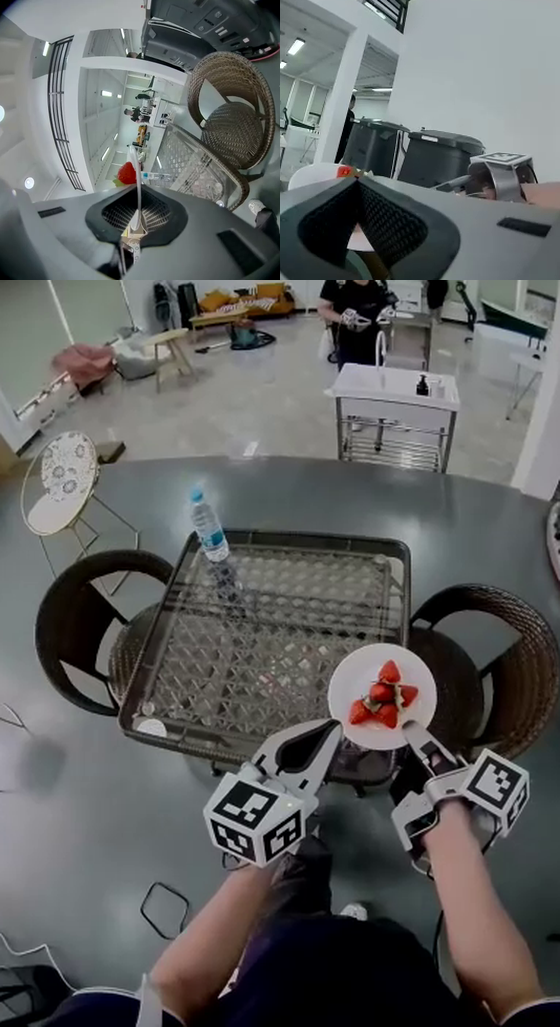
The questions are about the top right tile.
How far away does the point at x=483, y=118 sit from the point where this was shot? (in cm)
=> 181.9
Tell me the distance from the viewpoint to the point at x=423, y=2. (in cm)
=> 226.6
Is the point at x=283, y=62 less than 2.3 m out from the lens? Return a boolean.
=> False
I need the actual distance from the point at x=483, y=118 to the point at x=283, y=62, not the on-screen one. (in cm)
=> 524.9
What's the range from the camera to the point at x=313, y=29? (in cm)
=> 193.5
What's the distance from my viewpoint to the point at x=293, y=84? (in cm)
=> 418.9
